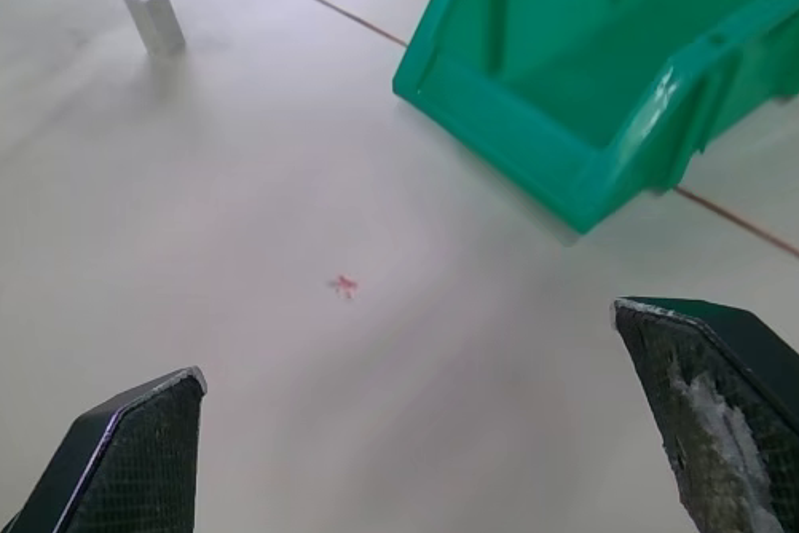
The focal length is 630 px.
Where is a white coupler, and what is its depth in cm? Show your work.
Pixel: (152, 16)
Endpoints: (137, 28), (174, 11)
Size in pixels = sqrt((174 - 137)^2 + (28 - 11)^2) = 41 px
Actual size ≈ 2.3 cm
Depth = focal length * actual size / size in pixels = 630 * 2.3 / 41 = 35.3 cm
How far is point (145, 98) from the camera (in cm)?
35.0
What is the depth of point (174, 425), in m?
0.09
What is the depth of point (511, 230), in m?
0.26
